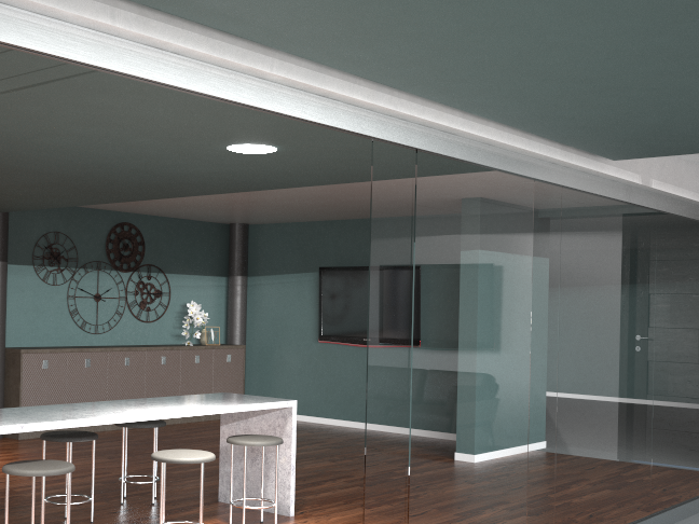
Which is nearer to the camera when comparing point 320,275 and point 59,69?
point 59,69

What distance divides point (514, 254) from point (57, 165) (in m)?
2.64

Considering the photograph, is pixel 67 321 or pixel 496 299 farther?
pixel 67 321

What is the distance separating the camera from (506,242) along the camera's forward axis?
4.29 metres

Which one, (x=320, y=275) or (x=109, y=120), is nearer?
(x=109, y=120)

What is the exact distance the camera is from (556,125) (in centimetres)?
403

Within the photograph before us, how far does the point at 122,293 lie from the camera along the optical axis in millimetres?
9907

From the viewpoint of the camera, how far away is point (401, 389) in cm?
365

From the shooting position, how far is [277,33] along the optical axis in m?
2.74

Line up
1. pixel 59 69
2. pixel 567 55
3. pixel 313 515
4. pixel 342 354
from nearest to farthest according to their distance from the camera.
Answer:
pixel 567 55, pixel 59 69, pixel 313 515, pixel 342 354

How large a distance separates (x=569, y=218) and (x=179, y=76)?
262 centimetres

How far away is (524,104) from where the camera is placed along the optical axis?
363 centimetres

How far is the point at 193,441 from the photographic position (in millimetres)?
8697

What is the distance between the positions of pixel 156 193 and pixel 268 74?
3837 mm

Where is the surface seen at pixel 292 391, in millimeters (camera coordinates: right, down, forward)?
(-636, 1459, 10671)

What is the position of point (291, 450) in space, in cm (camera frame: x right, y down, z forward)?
(-35, 113, 570)

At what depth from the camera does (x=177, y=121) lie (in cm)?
403

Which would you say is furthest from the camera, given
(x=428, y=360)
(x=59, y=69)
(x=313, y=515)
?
(x=313, y=515)

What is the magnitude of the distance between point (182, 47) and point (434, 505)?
6.89 feet

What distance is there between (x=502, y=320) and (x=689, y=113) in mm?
1139

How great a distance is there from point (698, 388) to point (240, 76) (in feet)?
14.7

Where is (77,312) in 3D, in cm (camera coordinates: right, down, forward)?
(-274, 50, 944)

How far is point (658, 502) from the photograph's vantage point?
18.9ft
